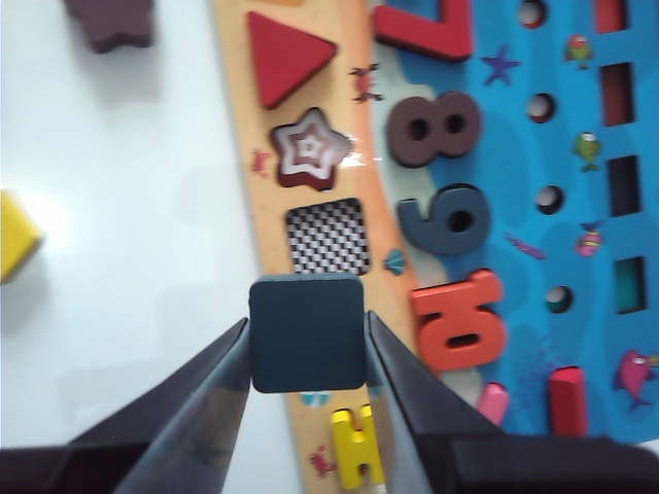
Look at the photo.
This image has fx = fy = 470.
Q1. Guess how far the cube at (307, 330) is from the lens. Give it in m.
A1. 0.113 metres

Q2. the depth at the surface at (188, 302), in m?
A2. 0.208 metres

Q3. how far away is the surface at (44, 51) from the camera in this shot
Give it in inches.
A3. 7.3 inches

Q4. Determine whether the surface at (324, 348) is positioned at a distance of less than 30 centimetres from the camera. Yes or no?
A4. Yes

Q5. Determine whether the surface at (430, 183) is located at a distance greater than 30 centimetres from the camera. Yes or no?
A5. No

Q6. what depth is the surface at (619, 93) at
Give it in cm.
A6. 20.3 centimetres

